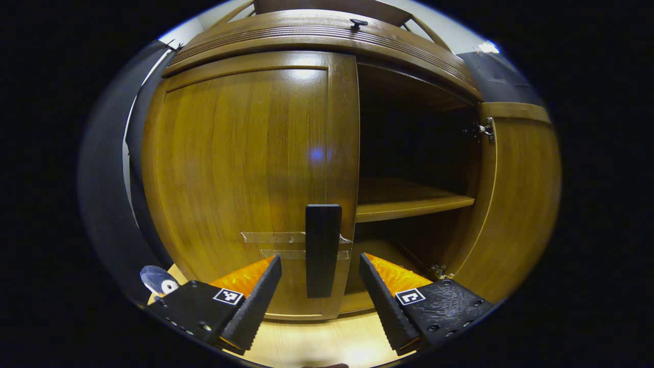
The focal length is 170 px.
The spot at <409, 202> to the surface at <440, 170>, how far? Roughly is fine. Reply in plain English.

Straight-line distance, the spot at <409, 202> to the surface at <440, 170>: 7 in.

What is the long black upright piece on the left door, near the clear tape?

A door handle

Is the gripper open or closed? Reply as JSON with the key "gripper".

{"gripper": "open"}

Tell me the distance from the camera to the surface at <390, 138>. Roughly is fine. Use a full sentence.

The camera is separated from the surface at <390, 138> by 17 in.

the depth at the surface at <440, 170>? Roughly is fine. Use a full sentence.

The distance between the lens and the surface at <440, 170> is 12 in.

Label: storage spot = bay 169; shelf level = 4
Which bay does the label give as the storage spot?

Bay 169

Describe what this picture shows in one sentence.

A fisheye view shows a two-jawed gripper in front of a brown wooden cabinet whose left door is closed and right door is open, revealing a dark interior.

